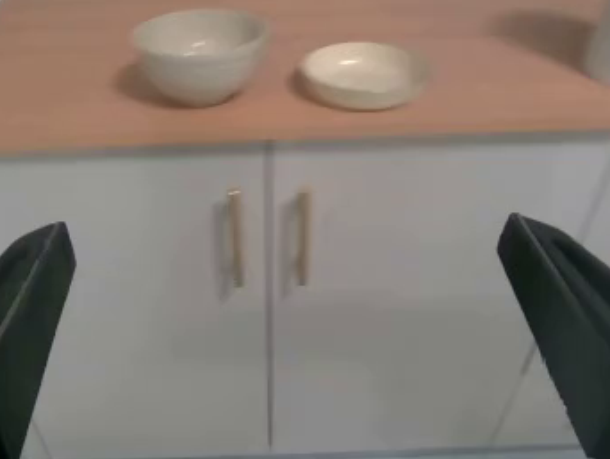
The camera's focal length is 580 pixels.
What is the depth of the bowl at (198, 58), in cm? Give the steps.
Real size ≈ 11.9 cm
Edges: (140, 58), (261, 58)
Apparent size = 261 - 140 = 121 px
Distance from the camera = focal length * real size / apparent size = 580 * 11.9 / 121 = 57.0 cm
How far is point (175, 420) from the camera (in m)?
0.944
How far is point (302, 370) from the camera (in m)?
0.871
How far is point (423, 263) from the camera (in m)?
0.733
